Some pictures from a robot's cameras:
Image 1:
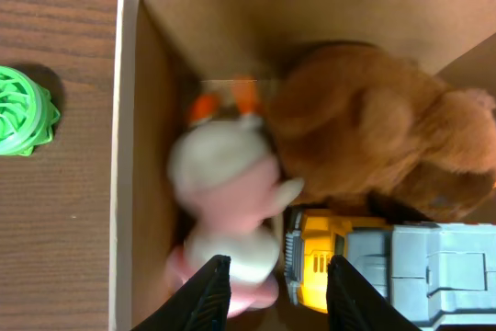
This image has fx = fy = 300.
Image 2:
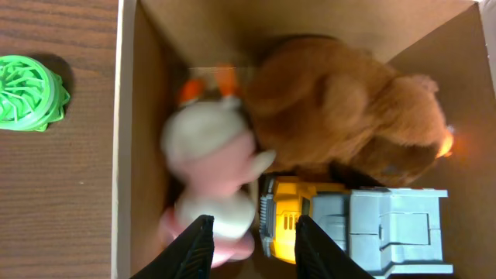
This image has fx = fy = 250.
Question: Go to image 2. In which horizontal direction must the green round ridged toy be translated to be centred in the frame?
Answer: right

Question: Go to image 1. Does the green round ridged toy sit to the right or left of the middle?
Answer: left

